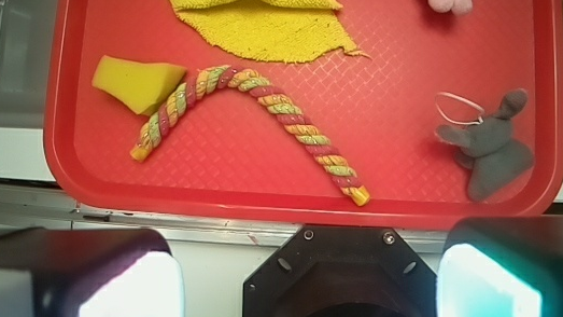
(1) Suppose the robot wants the yellow sponge wedge to leave its view as fast as possible. Should it rotate the camera left or right?
Solution: right
(2) Relative to the yellow sponge wedge, is the camera's pointing error a leftward one?
Solution: no
